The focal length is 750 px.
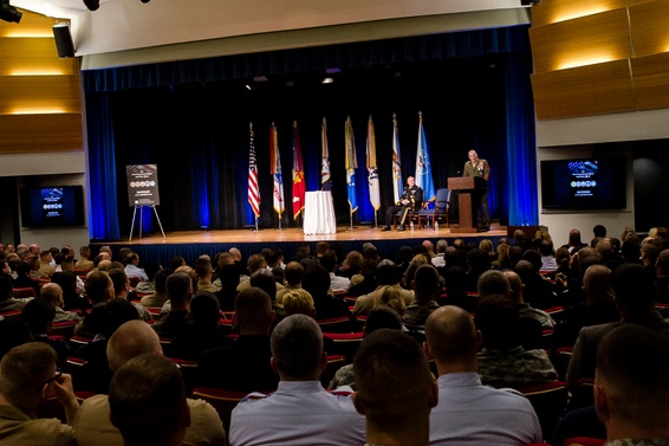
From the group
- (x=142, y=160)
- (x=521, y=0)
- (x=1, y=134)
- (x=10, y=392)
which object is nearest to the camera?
(x=10, y=392)

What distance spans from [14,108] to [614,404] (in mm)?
15267

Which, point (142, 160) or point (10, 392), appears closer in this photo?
point (10, 392)

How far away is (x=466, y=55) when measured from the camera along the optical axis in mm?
13615

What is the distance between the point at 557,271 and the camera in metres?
7.63

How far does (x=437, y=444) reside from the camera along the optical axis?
7.99 ft

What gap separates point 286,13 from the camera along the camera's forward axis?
44.2 feet

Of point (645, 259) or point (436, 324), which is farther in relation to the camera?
point (645, 259)

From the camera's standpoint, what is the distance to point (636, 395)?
1.72 meters

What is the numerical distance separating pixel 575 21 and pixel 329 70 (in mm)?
4788

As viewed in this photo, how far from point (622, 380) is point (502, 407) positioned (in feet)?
2.61

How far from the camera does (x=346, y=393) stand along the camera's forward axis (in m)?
2.86

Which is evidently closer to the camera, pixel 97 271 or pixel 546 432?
pixel 546 432

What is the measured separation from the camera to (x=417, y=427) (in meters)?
1.76

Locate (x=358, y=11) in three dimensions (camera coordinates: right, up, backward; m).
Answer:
(0.42, 3.79, -13.35)

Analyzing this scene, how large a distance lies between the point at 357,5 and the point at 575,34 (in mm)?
3716

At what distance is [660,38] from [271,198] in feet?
32.0

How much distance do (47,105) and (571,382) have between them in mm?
14036

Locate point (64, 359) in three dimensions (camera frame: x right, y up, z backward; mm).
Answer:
(-1496, -751, -4081)

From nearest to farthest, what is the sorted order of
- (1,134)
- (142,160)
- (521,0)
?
(521,0) < (1,134) < (142,160)

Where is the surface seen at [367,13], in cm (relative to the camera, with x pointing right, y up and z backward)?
(57, 374, -1335)

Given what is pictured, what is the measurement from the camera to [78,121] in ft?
50.2

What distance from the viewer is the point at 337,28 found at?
13696 mm
